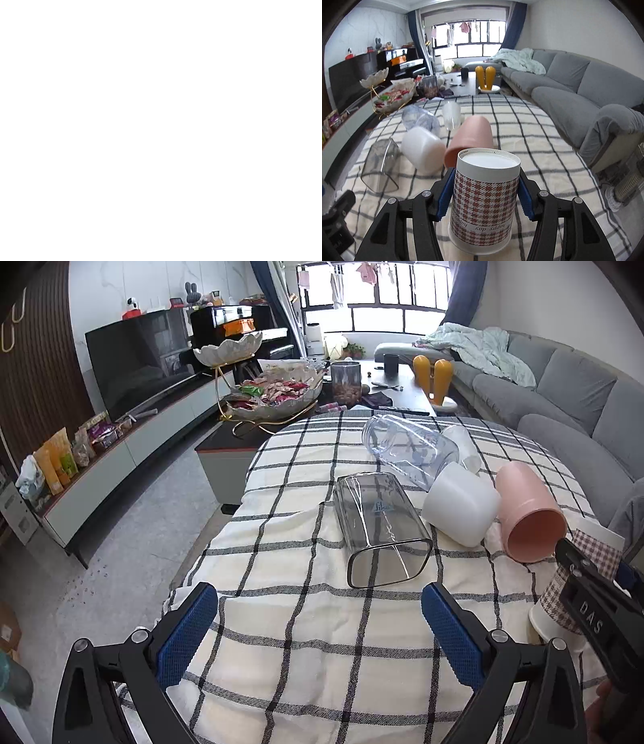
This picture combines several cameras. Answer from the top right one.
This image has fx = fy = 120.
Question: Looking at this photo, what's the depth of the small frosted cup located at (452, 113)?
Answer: ~28.4 centimeters

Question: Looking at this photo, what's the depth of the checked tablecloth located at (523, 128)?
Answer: ~30.0 centimeters

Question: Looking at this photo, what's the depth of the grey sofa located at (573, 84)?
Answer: ~107.0 centimeters

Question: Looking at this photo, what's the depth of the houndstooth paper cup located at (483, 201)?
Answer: ~7.3 centimeters

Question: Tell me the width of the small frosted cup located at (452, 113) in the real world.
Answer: ~4.5 centimeters

